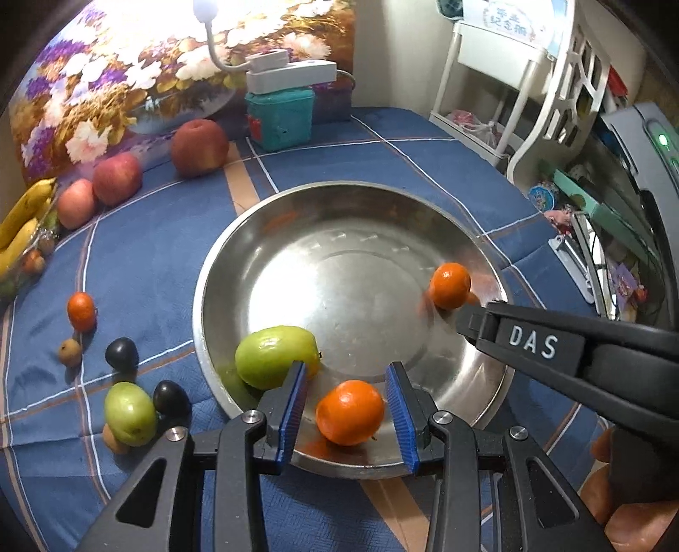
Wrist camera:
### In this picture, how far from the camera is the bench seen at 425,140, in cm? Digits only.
38.0

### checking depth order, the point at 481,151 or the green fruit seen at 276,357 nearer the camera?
green fruit seen at 276,357

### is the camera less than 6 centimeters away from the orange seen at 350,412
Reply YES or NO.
NO.

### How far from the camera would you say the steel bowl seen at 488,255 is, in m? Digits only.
0.201

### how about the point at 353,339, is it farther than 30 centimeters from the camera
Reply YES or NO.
NO.

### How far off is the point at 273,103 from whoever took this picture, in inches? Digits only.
9.5

